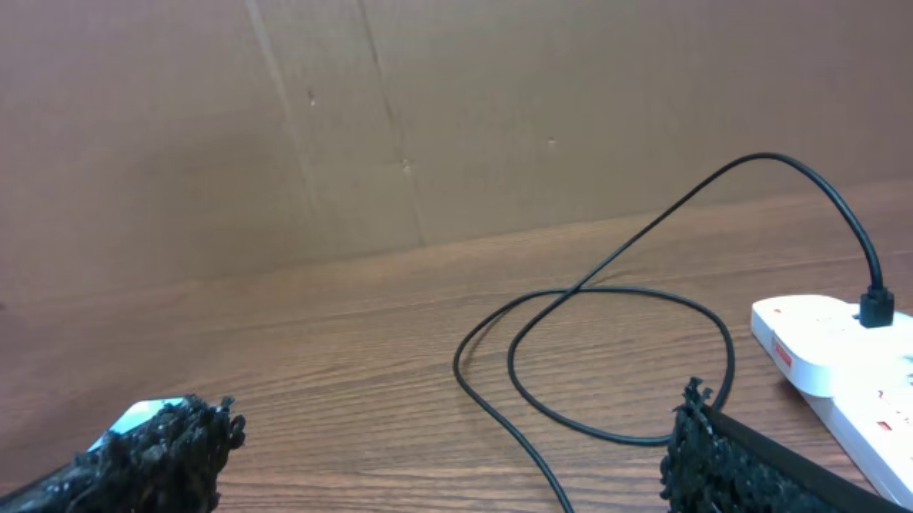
I need the approach-axis distance from the fingertips to the socket at (843, 356). Answer in cm. Return JSON. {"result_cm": 13.8}
Operator check: the socket at (843, 356) left or right of TCP? Return JSON. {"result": "right"}
